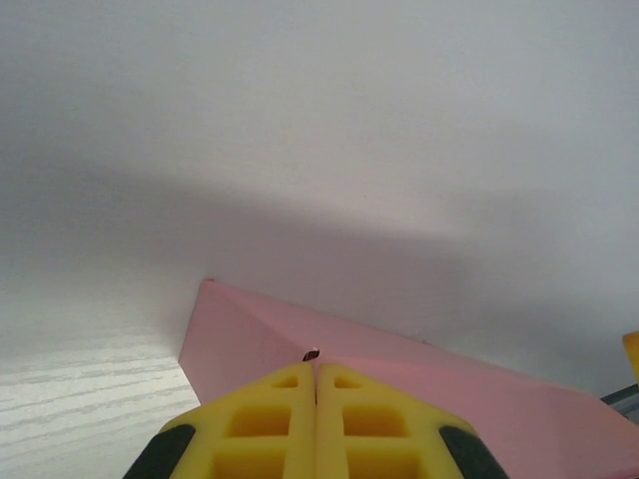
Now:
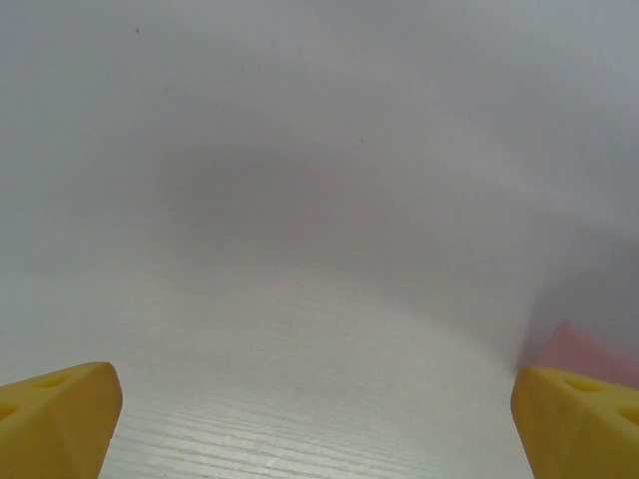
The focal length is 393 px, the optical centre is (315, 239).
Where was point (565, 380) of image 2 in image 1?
on the gripper
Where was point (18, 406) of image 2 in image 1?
on the gripper
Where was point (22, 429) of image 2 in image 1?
on the gripper
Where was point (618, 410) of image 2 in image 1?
on the gripper
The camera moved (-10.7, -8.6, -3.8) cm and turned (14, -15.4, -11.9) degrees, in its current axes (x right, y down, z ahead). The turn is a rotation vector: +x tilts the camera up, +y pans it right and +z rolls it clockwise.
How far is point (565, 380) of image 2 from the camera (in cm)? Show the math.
Same point in image 1: it moves with the camera, so can't triangulate
Depth by eye ≈ 8.1 cm
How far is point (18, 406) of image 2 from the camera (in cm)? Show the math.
Same point in image 1: it moves with the camera, so can't triangulate
Depth by eye ≈ 6.9 cm
